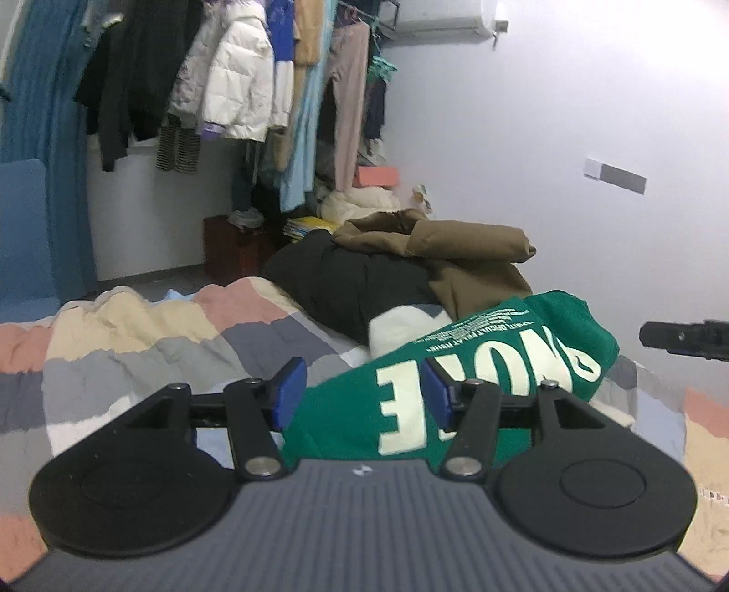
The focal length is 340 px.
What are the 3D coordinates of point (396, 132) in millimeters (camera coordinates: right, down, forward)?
(235, -1094, 2223)

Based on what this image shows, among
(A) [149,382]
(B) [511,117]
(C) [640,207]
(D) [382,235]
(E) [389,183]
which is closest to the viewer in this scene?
(A) [149,382]

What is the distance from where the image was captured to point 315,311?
0.777 m

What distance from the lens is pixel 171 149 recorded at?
1702 mm

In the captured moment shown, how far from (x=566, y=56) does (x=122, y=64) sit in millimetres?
2242

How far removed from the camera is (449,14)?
5.258ft

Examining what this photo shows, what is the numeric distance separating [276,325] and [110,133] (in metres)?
1.099

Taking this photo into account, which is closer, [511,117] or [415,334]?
[415,334]

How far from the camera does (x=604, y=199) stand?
146.5cm

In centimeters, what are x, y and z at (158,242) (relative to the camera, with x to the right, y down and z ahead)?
(-155.0, -34.1, 222.8)

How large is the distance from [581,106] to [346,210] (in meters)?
1.510

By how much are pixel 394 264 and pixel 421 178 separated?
156.7cm

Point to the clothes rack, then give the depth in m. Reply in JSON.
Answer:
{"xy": [367, 15], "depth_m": 1.528}

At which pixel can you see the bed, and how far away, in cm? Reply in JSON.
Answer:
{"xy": [136, 346], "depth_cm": 57.2}

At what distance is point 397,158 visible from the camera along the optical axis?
7.366 feet

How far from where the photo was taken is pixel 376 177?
6.713 ft

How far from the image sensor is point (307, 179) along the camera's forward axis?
5.119 ft

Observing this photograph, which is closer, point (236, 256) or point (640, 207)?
point (640, 207)

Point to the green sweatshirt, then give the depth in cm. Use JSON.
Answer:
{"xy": [479, 363], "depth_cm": 41.8}

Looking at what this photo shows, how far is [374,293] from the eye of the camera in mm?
713
